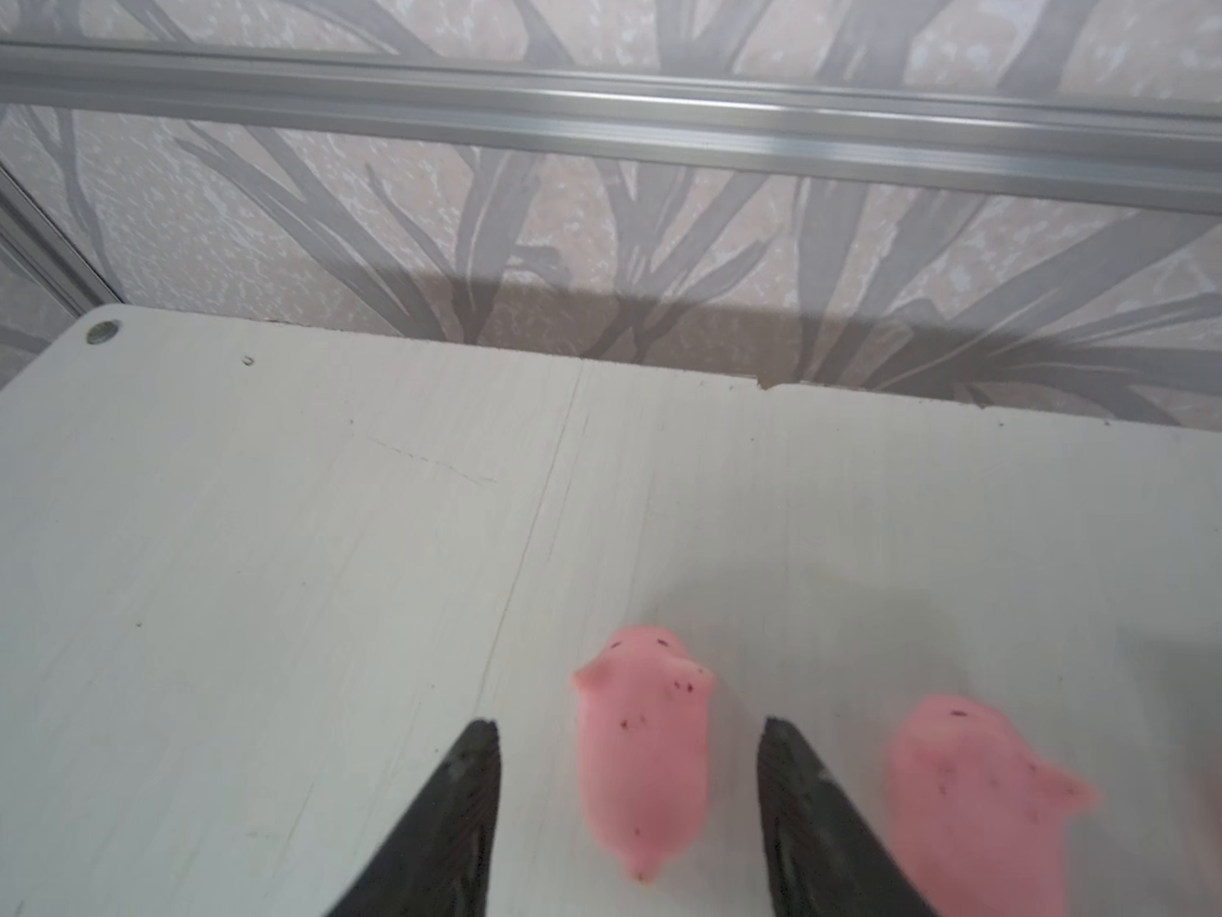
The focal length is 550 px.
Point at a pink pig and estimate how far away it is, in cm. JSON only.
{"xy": [645, 685], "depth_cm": 12.6}
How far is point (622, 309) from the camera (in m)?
0.412
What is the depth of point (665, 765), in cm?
11.8
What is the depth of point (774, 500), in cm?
18.1
